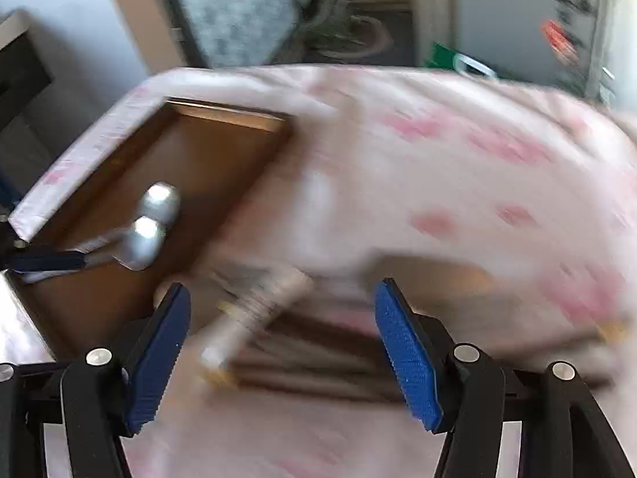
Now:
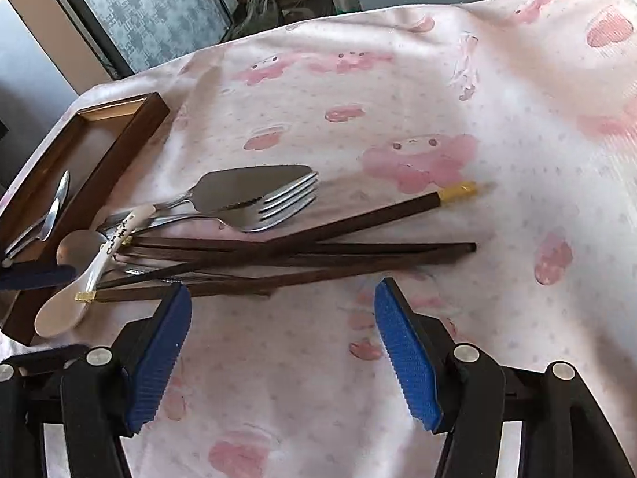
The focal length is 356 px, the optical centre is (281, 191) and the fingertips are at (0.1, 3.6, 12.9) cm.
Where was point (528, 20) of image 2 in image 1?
out of view
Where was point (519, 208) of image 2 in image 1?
out of view
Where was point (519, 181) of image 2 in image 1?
out of view
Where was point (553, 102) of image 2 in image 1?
out of view
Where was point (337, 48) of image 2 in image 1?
[494, 124]
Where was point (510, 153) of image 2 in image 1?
out of view
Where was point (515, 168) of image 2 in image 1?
out of view
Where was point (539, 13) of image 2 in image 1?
out of view
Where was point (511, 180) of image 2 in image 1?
out of view
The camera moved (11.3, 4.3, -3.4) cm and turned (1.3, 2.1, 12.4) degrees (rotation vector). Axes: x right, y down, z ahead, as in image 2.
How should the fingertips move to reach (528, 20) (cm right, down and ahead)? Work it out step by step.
In image 1: out of view, so can't triangulate
Depth by eye ≈ 19.6 cm
Right of the camera ≈ 18.5 cm
Down from the camera ≈ -12.8 cm
From the fingertips = (right, down, depth) - fingertips = (18.5, -12.8, 19.6) - (0.1, 3.6, 12.9) = (18.4, -16.4, 6.7) cm
Between the fingers? no
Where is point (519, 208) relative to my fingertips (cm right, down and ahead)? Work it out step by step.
In image 1: out of view, so can't triangulate
Depth by eye ≈ 14.5 cm
Right of the camera ≈ 11.6 cm
Down from the camera ≈ 0.8 cm
From the fingertips = (right, down, depth) - fingertips = (11.6, 0.8, 14.5) - (0.1, 3.6, 12.9) = (11.5, -2.8, 1.6) cm
Between the fingers? no
